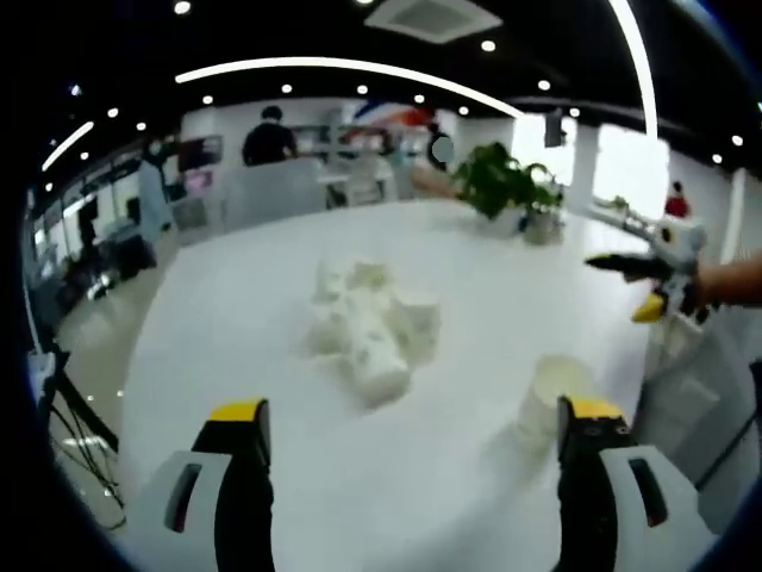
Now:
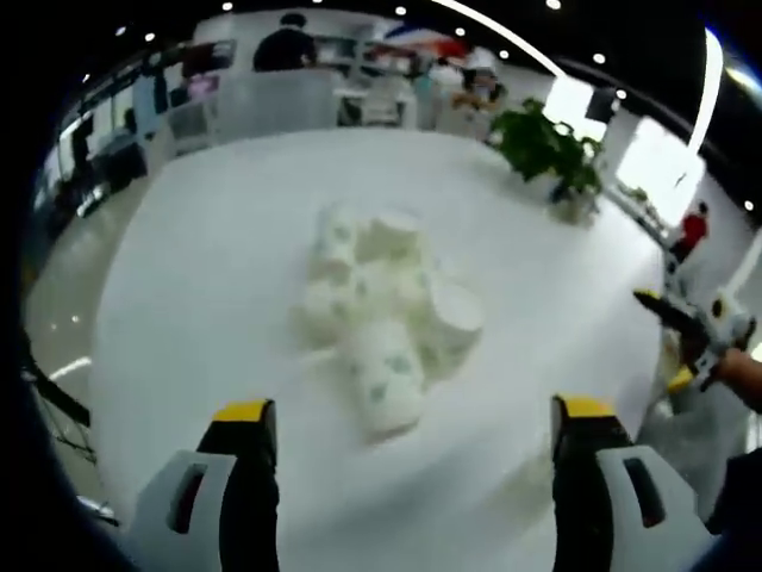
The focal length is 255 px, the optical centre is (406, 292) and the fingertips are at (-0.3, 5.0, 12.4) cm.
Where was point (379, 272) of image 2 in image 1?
[362, 291]
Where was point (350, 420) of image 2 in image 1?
[348, 395]
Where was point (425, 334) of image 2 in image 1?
[398, 324]
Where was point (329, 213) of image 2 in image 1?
[324, 265]
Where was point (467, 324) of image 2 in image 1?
[424, 302]
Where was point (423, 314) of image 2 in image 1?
[395, 309]
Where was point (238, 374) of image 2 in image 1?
[256, 377]
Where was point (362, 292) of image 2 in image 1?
[350, 304]
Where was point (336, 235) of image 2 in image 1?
[330, 277]
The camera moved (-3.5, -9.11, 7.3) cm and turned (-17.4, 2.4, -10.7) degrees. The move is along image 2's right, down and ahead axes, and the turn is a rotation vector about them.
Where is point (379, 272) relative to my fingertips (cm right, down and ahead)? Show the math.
Match in image 1: (362, 291)
Lens distortion: small
With the camera's turn undone = (362, 291) rotated by (17.4, -2.4, 10.7) degrees = (357, 201)
Disparity in y = 201 - 272 = -71 px
Pixels from centre = 201 - 292 = -91 px
Depth = (focal length * move down - pixels from centre * move ahead) / disparity = (255 * (-9.11) - (-91) * 7.3) / (-71) = (-2323.05 - (-664.3)) / (-71) = -1658.75 / (-71) = 23.4 cm
Right of the camera = (x - centre x) * depth / focal length = (379 - 406) * 23.4 / 255 = -2.5 cm
Down from the camera = (y - centre y) * depth / focal length = (272 - 292) * 23.4 / 255 = -1.8 cm
From the fingertips = (right, down, depth) - fingertips = (-2.5, -1.8, 23.4) - (-0.3, 5.0, 12.4) = (-2.2, -6.8, 11.0) cm
Between the fingers? no
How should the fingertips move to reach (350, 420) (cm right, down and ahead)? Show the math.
Match in image 1: (348, 395)
Lens distortion: noticeable, but triangulation still works here
With the camera's turn undone = (348, 395) rotated by (17.4, -2.4, 10.7) degrees = (331, 301)
Disparity in y = 301 - 420 = -119 px
Pixels from centre = 301 - 292 = 9 px
Depth = (focal length * move down - pixels from centre * move ahead) / disparity = (255 * (-9.11) - 9 * 7.3) / (-119) = (-2323.05 - 65.7) / (-119) = -2388.75 / (-119) = 20.1 cm
Right of the camera ≈ -4.9 cm
Down from the camera ≈ 11.2 cm
From the fingertips = (right, down, depth) - fingertips = (-4.9, 11.2, 20.1) - (-0.3, 5.0, 12.4) = (-4.6, 6.2, 7.7) cm
Between the fingers? no
